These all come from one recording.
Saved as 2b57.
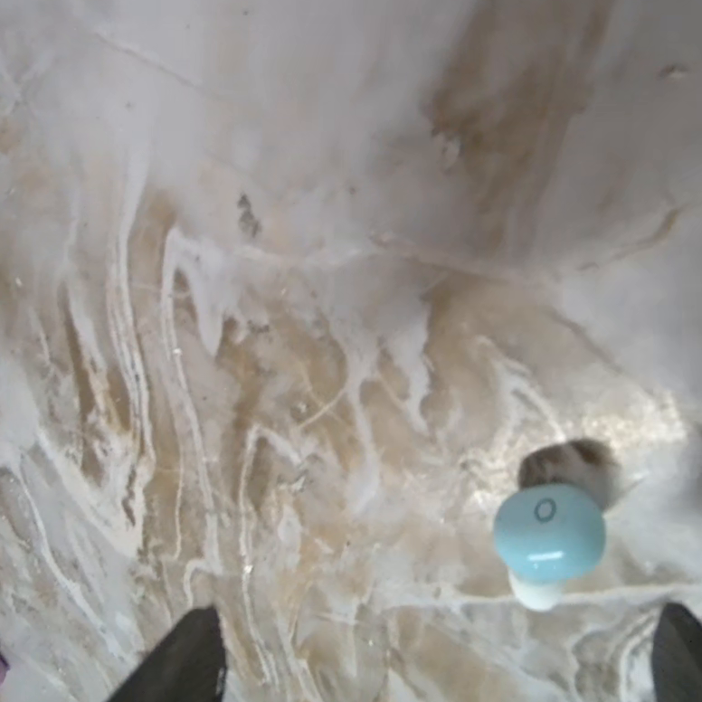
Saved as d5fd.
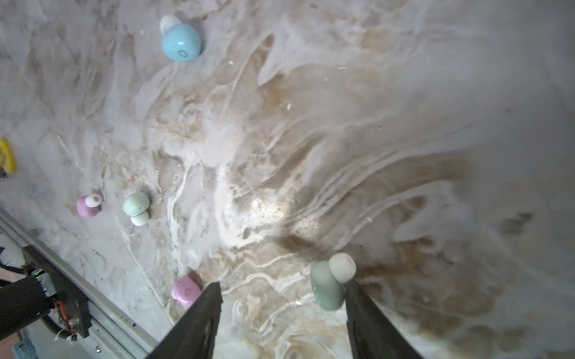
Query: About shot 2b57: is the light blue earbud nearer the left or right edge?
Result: right
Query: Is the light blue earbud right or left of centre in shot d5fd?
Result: left
